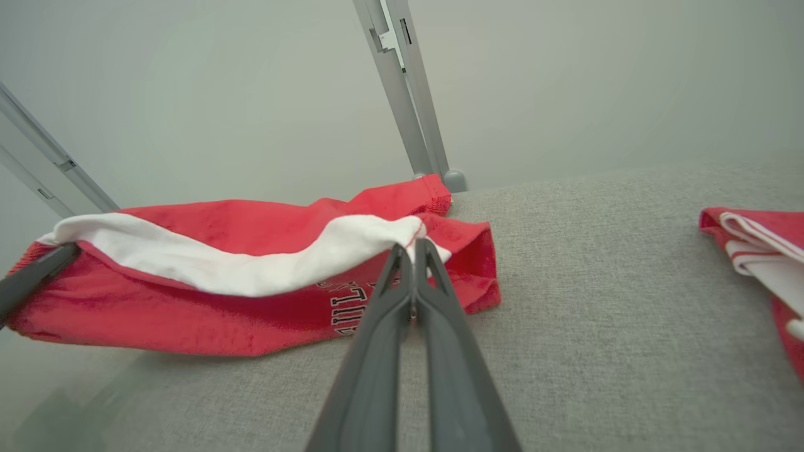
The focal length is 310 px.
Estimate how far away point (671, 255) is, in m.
0.170
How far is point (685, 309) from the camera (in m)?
0.144
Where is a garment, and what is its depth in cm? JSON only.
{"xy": [189, 314], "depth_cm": 19.9}
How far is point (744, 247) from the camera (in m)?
0.140
